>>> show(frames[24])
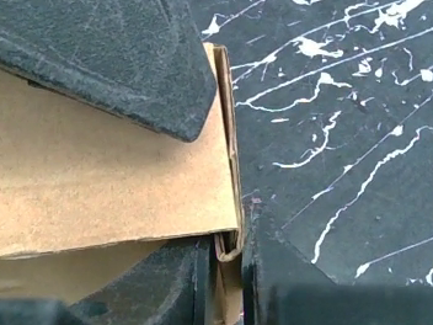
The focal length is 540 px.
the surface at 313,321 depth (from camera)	3.3 cm
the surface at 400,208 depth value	21.1 cm
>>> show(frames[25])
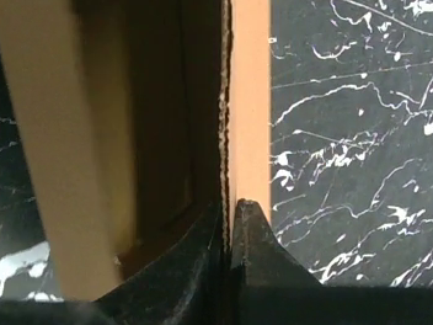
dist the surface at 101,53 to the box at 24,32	2.5 cm
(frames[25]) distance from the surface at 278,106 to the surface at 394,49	11.0 cm
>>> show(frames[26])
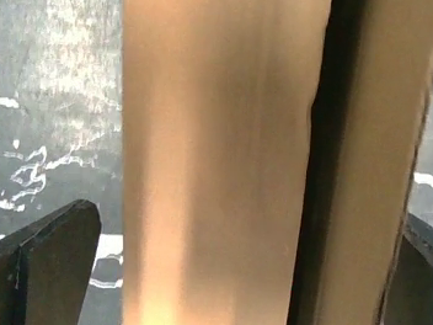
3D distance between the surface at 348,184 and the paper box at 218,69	4.0 cm
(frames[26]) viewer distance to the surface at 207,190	13.7 cm
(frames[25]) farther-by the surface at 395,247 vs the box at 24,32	29.3 cm
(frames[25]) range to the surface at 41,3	16.6 cm
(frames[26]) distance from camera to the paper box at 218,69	12.5 cm
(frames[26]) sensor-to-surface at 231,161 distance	13.3 cm
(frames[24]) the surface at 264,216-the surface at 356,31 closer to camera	the surface at 264,216
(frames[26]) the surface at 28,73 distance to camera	22.6 cm
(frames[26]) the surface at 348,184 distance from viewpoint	12.1 cm
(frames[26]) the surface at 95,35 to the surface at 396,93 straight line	15.3 cm
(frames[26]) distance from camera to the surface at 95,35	21.8 cm
